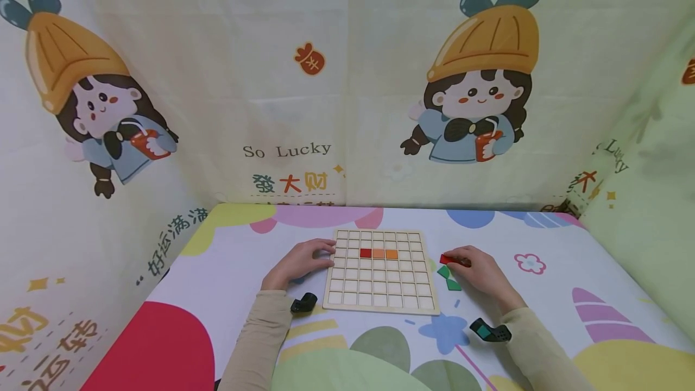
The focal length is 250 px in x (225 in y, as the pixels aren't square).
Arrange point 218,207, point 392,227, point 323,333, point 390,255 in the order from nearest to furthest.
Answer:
point 323,333 < point 390,255 < point 392,227 < point 218,207

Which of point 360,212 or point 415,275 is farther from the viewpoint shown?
point 360,212

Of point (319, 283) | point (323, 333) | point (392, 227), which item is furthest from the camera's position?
point (392, 227)

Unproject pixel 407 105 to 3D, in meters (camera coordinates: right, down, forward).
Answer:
(0.129, -0.219, 0.551)

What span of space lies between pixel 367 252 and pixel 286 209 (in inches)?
10.75

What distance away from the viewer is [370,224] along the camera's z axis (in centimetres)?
65.2

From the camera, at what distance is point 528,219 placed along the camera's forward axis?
659 mm

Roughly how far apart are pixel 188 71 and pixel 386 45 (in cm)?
39.4

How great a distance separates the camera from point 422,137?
59.8 cm

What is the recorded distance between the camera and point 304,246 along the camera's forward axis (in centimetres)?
50.7

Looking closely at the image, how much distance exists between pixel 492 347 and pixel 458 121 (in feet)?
1.623

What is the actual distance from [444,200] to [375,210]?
20.2 centimetres

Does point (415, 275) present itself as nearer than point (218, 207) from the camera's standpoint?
Yes

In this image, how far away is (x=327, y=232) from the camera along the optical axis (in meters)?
0.637

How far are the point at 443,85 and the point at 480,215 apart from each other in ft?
1.243

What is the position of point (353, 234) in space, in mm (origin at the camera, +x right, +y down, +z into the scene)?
(12, 110, 628)

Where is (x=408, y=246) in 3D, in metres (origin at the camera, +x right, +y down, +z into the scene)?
(0.141, 0.135, 0.594)

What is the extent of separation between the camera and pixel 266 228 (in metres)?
0.652

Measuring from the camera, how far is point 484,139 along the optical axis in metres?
0.593

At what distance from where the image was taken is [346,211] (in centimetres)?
70.2

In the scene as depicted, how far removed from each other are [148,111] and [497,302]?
0.853 meters

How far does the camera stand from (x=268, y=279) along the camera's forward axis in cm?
46.5

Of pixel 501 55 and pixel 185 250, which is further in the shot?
pixel 185 250
